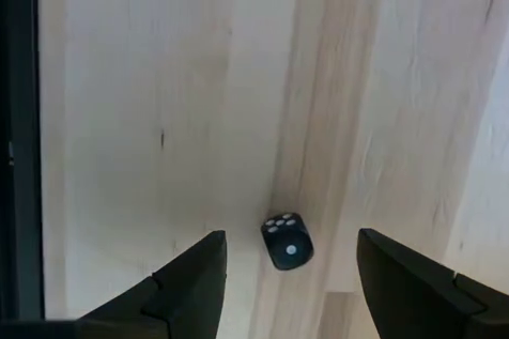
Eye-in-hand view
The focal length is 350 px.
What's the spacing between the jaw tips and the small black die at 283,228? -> about 8 mm
